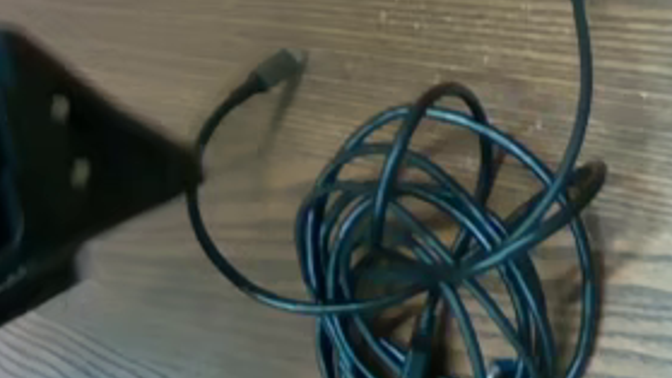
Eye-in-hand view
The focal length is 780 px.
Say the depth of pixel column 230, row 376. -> 38.4 cm
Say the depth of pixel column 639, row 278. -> 25.9 cm
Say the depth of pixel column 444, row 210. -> 30.3 cm
